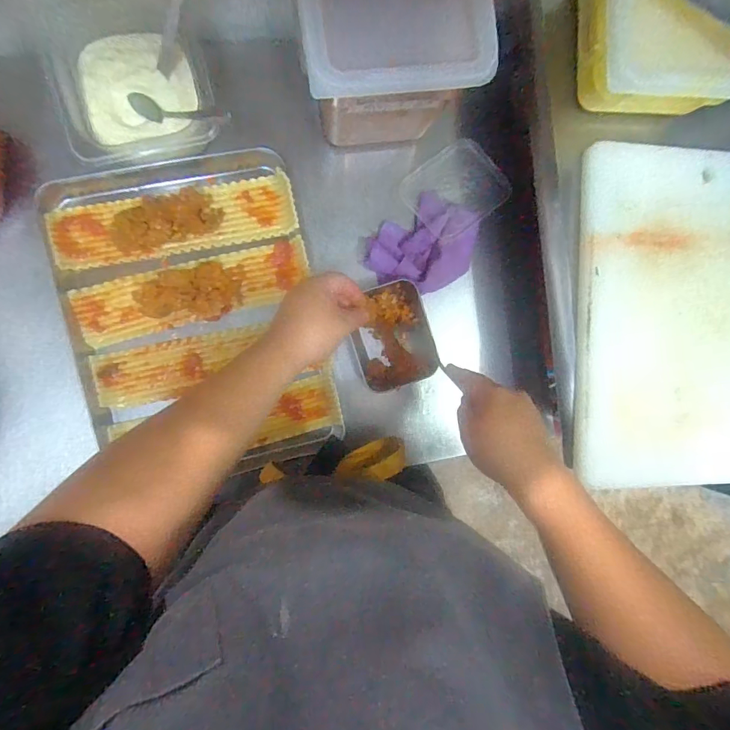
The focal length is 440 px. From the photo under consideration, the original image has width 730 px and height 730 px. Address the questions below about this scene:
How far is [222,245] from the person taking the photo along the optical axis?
1.877 ft

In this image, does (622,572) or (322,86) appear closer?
(622,572)

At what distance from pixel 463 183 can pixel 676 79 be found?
0.790 feet

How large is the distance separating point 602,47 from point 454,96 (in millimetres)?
250

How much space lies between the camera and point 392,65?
431 millimetres

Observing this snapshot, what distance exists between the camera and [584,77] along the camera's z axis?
46.5 cm

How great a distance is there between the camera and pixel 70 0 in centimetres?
53.6

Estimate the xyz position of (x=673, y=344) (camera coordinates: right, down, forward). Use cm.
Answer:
(37.5, -2.4, 52.8)

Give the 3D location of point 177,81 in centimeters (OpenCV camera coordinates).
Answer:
(-22.0, -33.2, 50.9)

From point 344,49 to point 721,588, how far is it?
79.53 inches

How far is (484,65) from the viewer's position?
0.430 meters

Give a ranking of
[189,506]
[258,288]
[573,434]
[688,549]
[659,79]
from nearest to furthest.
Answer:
[189,506] < [659,79] < [573,434] < [258,288] < [688,549]

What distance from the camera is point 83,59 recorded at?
0.490 meters

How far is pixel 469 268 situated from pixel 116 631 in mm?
543

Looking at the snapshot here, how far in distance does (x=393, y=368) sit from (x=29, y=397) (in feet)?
1.568

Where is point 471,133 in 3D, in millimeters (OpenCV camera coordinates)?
(159, -346, 651)

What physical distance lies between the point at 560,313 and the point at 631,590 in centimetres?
30.1

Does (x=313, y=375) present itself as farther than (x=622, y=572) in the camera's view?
Yes

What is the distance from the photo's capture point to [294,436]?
0.603 meters

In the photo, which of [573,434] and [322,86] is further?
[573,434]

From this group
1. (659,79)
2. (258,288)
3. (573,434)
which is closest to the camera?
(659,79)

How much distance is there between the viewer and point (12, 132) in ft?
1.718

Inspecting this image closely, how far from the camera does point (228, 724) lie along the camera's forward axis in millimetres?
173
